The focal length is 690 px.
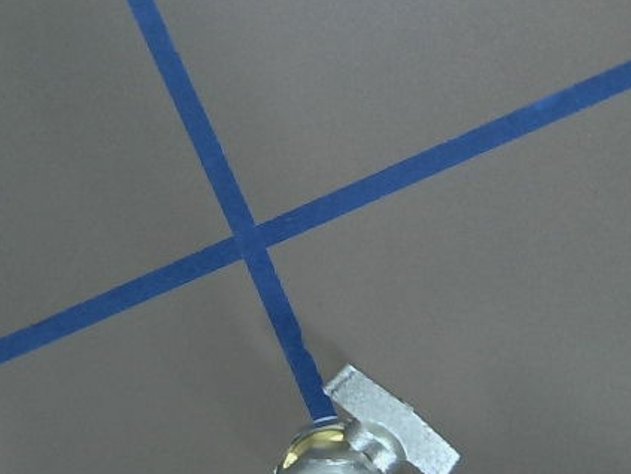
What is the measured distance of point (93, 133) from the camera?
0.28 m

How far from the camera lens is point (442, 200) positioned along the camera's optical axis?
27.2cm

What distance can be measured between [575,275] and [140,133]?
0.18m

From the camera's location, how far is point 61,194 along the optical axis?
0.28 metres

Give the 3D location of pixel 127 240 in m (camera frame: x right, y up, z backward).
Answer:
(-0.077, -0.002, -0.280)

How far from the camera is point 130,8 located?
281 millimetres

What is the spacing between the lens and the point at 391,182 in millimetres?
273

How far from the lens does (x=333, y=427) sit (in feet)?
0.79

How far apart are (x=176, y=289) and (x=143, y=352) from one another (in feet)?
0.10

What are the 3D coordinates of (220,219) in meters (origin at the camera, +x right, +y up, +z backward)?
(-0.039, 0.007, -0.277)

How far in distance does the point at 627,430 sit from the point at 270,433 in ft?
0.45

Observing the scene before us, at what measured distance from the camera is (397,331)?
0.27 metres

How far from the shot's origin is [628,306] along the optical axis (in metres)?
0.27

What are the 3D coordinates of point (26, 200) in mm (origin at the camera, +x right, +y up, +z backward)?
(-120, 15, -282)

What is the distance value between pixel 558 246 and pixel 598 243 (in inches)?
0.59

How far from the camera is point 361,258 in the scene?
0.898 feet

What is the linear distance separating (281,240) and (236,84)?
0.215ft

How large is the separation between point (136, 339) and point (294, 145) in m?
0.10
